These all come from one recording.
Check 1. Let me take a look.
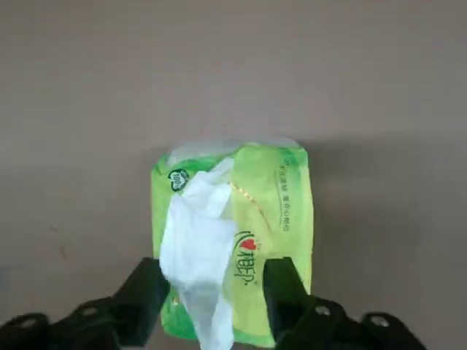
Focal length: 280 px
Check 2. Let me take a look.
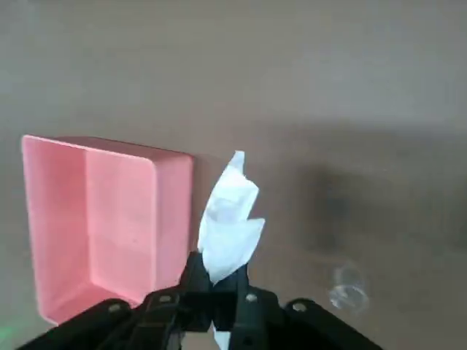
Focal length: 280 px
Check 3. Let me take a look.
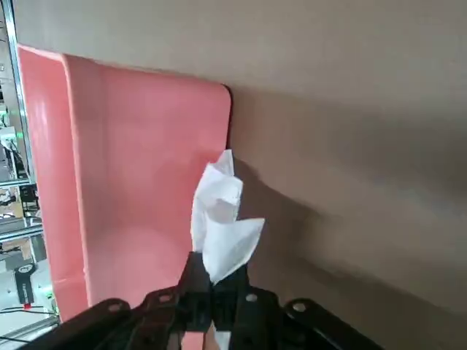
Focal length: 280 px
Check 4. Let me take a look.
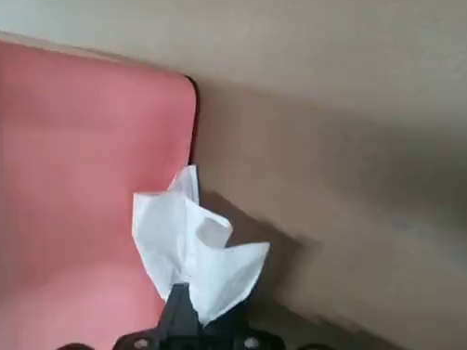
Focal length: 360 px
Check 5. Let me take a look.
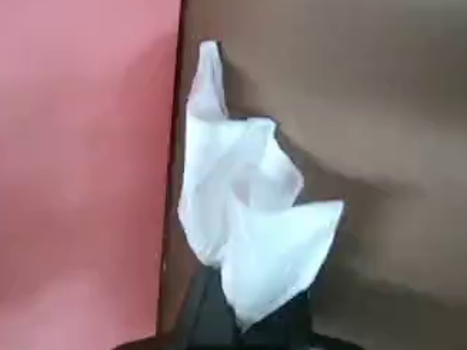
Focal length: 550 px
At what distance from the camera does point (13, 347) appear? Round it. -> 0.16 metres
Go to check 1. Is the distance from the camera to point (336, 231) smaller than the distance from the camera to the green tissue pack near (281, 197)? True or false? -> False
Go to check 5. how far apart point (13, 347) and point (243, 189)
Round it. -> 0.07 metres
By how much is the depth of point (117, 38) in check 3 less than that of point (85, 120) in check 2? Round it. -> 0.15 metres
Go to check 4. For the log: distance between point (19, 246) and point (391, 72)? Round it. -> 0.14 metres
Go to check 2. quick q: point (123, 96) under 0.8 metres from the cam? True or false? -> True
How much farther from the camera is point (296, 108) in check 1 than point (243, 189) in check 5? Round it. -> 0.06 metres
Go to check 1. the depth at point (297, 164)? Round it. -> 0.17 metres
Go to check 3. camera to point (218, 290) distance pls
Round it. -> 0.12 metres
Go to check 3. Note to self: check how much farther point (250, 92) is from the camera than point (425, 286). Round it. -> 0.06 metres
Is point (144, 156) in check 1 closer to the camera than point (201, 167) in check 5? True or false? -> False
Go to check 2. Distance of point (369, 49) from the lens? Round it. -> 0.31 metres
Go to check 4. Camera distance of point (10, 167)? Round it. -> 0.12 metres
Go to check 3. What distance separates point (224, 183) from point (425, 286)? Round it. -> 0.11 metres
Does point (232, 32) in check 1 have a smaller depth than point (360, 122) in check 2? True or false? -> True
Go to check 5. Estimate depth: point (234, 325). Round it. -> 0.13 metres
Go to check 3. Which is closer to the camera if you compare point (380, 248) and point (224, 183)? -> Point (380, 248)
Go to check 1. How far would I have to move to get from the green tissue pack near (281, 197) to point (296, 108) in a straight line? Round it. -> 0.08 metres
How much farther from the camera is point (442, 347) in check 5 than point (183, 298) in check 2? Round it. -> 0.04 metres
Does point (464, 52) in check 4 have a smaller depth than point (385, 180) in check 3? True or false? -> True
